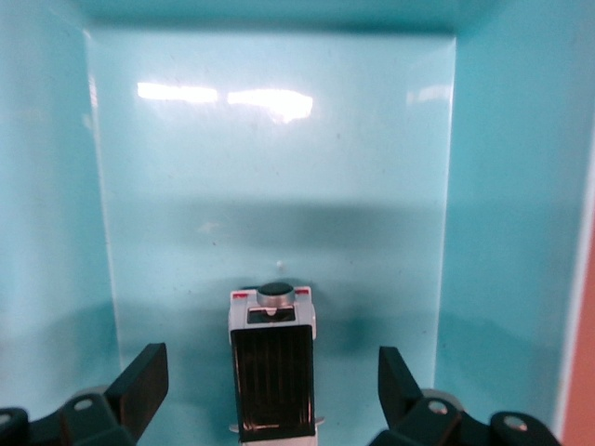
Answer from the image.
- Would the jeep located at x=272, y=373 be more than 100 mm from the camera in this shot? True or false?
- True
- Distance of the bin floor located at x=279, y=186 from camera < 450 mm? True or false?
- True
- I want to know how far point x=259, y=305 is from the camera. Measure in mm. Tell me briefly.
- The camera sees point x=259, y=305 at a depth of 209 mm.
